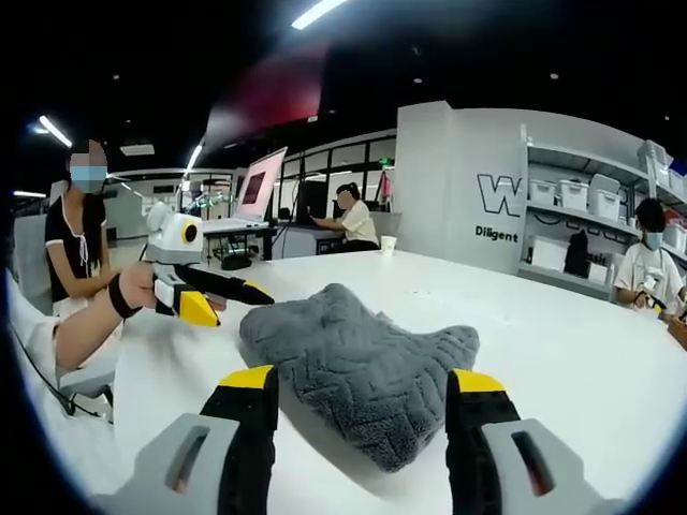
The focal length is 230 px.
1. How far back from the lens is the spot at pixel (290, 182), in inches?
200.9 inches or so.
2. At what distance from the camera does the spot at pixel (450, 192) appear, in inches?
The camera is 97.0 inches from the spot at pixel (450, 192).
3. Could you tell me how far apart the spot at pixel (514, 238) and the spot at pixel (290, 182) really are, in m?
About 4.858 meters.
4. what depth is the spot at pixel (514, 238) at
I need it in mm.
Estimated at 2086 millimeters.
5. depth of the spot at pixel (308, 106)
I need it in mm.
488 millimeters or so.
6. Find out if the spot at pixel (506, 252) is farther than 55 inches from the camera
Yep
